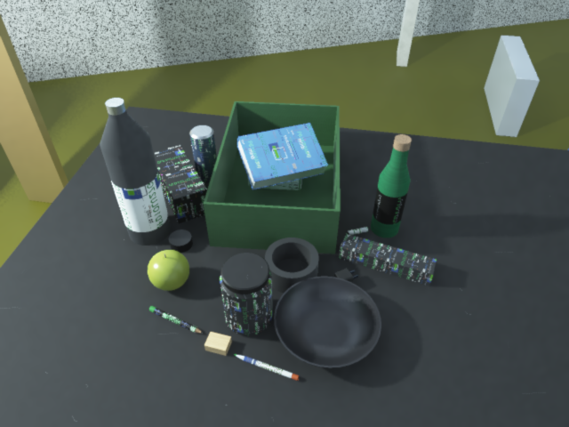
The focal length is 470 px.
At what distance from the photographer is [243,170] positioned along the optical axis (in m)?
1.164

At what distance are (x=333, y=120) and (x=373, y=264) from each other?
1.389 feet

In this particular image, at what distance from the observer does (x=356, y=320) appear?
0.843m

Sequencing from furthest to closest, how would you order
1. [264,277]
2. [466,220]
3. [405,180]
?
[466,220], [405,180], [264,277]

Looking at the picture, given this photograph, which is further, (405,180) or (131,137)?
(405,180)

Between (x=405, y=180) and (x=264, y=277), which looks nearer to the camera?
(x=264, y=277)

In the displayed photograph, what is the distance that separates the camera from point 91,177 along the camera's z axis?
3.765 ft

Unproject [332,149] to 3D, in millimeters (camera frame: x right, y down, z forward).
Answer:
(123, -165, 1227)

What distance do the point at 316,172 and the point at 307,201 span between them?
7.3cm

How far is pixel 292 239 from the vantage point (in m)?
0.933

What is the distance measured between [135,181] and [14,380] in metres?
0.383

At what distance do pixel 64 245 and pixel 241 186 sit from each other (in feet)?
1.322

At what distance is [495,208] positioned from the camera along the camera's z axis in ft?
3.510

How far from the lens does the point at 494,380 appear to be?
2.530ft

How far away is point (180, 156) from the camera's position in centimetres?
109.1

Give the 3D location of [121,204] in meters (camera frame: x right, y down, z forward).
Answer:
(-0.317, -0.018, 0.918)

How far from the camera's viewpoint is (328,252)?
0.967 metres

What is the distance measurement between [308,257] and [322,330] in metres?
0.153

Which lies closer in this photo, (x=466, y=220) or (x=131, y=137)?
(x=131, y=137)

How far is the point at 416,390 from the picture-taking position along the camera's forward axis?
2.486 feet

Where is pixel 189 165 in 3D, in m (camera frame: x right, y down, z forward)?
(-0.214, -0.109, 1.067)

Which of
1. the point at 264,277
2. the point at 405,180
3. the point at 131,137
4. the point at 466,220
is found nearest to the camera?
the point at 264,277

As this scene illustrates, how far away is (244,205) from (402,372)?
0.405 meters
